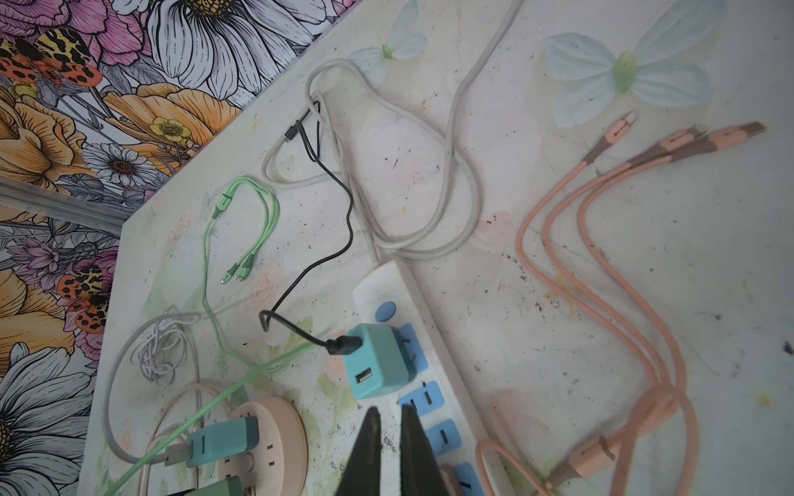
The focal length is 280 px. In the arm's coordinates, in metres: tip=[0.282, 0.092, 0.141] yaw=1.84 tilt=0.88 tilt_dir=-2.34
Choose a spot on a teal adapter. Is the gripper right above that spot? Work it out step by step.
Teal adapter: at (230, 438)
Spot straight below the gripper: (481, 377)
Gap right in the image ≈ -0.207 m
Gap up in the image ≈ -0.051 m
Image right, in the arm's axes = (cos(yaw), sin(yaw)) = (cos(1.84), sin(1.84)) = (-0.266, 0.964)
Image up, in the arm's axes = (-sin(yaw), cos(yaw)) = (-0.964, -0.266)
Move = gap right × image right + gap up × image up = -0.207 × (-0.266, 0.964) + (-0.051) × (-0.964, -0.266) = (0.104, -0.186) m
Goal = tip + move = (0.282, 0.092) + (0.104, -0.186) = (0.386, -0.094) m
Length of the move = √(0.104² + (-0.186)²) = 0.213 m
Lined up (within 0.02 m)? 0.213 ≥ 0.02, so no
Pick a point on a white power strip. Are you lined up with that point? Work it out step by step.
White power strip: at (390, 302)
Spot straight below the gripper: (481, 377)
Gap right in the image ≈ -0.061 m
Gap up in the image ≈ 0.054 m
Image right, in the arm's axes = (cos(yaw), sin(yaw)) = (cos(1.84), sin(1.84)) = (-0.266, 0.964)
Image up, in the arm's axes = (-sin(yaw), cos(yaw)) = (-0.964, -0.266)
Move = gap right × image right + gap up × image up = -0.061 × (-0.266, 0.964) + 0.054 × (-0.964, -0.266) = (-0.036, -0.073) m
Goal = tip + move = (0.282, 0.092) + (-0.036, -0.073) = (0.246, 0.019) m
Length of the move = √((-0.036)² + (-0.073)²) = 0.081 m
Lined up (within 0.02 m)? 0.081 ≥ 0.02, so no
